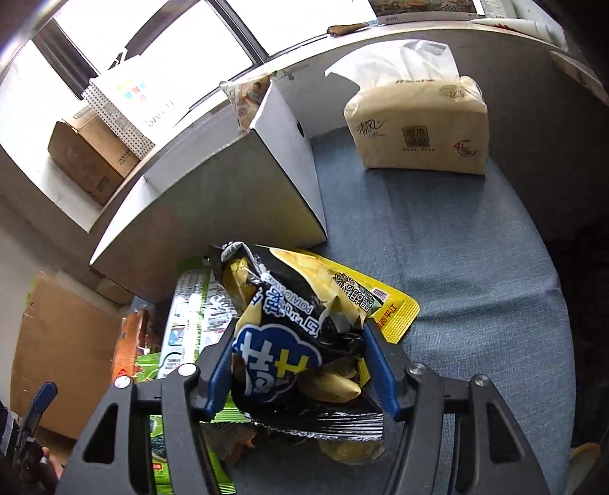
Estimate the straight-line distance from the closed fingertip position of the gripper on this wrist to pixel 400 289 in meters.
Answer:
0.077

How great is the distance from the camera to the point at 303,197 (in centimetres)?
17.3

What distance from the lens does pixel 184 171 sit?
341 mm

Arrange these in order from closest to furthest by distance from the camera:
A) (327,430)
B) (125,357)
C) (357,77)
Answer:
(327,430) < (357,77) < (125,357)

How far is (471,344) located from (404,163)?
17.5 cm

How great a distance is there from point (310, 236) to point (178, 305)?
4.93 inches

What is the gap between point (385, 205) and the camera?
0.653 feet

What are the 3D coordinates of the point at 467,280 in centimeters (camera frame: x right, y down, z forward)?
(11.6, 1.1, 13.2)

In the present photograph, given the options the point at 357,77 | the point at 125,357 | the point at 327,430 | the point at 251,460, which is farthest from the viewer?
the point at 125,357

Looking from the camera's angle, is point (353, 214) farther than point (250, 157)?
Yes

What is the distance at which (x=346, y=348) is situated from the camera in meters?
0.090

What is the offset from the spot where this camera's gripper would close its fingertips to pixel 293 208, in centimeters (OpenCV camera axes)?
(-0.6, -7.8, 4.6)

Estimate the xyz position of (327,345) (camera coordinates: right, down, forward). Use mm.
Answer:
(10, 31, 86)

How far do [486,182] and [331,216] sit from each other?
0.524 feet

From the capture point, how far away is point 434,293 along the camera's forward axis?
141 millimetres

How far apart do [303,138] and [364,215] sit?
151mm

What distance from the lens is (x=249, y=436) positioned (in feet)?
0.363

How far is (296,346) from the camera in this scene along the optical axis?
0.082 metres

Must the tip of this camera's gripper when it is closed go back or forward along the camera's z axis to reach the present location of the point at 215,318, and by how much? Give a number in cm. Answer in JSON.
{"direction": "forward", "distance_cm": 2.3}

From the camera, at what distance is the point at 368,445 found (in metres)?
0.103

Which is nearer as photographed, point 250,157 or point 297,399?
point 297,399

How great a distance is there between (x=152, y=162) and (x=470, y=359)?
571mm

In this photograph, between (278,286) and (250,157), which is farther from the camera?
(250,157)

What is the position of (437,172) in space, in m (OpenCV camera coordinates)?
(0.135, -0.090, 0.189)

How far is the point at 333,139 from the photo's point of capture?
305mm

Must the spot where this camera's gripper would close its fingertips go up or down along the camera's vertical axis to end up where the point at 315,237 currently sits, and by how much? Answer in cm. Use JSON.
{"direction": "up", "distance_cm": 6.0}

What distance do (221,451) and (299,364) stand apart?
132 millimetres
